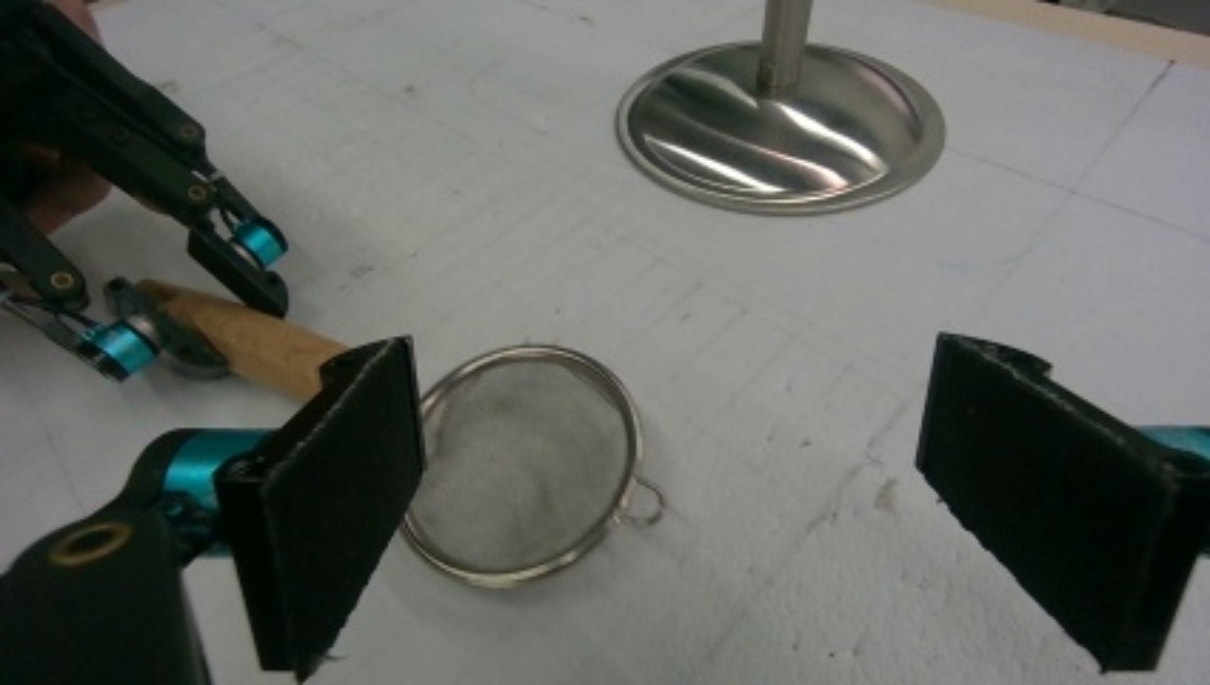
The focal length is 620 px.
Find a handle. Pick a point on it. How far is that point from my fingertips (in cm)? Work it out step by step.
Where the fingertips would meet: at (653, 378), depth ≈ 11.2 cm
Handle: at (275, 352), depth ≈ 19.1 cm
Forward = object depth − fingertip depth = 19.1 − 11.2 = 7.9 cm
Right of the fingertips ≈ -11.1 cm
Down from the fingertips ≈ -0.3 cm
Straight-line distance = √(forward² + right² + down²) = √(7.9² + (-11.1)² + (-0.3)²) = 13.6 cm
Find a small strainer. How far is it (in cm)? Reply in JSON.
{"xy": [532, 418], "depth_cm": 19.0}
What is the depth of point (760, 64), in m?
0.279
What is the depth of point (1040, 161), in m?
0.252
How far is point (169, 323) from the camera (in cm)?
19.3
